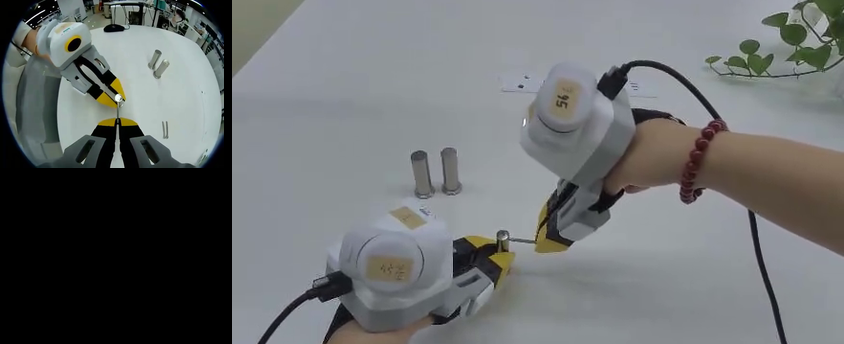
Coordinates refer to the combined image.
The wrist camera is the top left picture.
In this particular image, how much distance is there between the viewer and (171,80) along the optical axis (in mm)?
190

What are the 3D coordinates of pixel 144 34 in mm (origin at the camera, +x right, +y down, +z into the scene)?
(148, -258, 293)

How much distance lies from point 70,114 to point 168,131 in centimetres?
27.9

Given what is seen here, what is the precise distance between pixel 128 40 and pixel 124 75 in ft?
0.594

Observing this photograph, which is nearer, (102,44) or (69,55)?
(69,55)

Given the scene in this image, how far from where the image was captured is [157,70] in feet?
0.580

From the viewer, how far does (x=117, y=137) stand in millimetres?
144

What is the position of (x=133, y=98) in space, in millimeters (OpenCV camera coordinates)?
(43, 34, 179)

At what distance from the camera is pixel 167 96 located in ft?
0.566

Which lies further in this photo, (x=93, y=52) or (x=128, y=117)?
(x=128, y=117)

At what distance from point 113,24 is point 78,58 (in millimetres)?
328

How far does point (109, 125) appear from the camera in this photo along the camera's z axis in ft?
0.264

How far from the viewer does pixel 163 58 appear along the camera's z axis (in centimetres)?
22.5

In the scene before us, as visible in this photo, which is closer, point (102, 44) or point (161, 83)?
point (161, 83)

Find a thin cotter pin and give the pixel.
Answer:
[118, 110]

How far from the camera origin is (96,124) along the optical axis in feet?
0.526

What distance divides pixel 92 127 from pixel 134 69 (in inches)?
7.72

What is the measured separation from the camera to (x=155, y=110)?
16.2 cm
